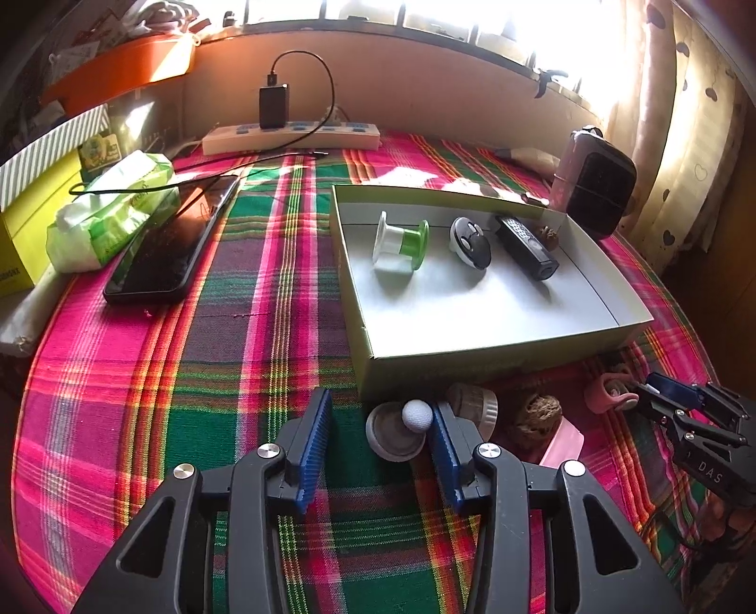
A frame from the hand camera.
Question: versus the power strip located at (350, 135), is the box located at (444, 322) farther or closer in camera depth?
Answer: closer

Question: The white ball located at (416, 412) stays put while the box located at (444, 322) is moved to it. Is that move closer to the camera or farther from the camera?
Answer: closer

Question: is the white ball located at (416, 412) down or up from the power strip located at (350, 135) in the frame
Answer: down

